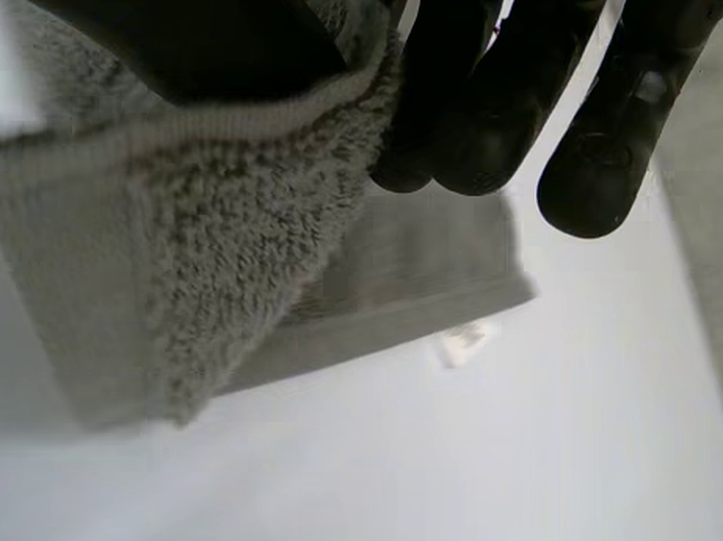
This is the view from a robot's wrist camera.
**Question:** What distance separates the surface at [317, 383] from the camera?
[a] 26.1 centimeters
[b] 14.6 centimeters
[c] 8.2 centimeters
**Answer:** [a] 26.1 centimeters

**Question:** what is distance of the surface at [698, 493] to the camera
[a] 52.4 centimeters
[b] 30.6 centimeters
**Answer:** [a] 52.4 centimeters

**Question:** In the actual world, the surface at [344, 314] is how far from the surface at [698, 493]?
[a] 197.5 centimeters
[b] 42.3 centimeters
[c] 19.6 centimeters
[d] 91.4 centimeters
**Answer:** [b] 42.3 centimeters

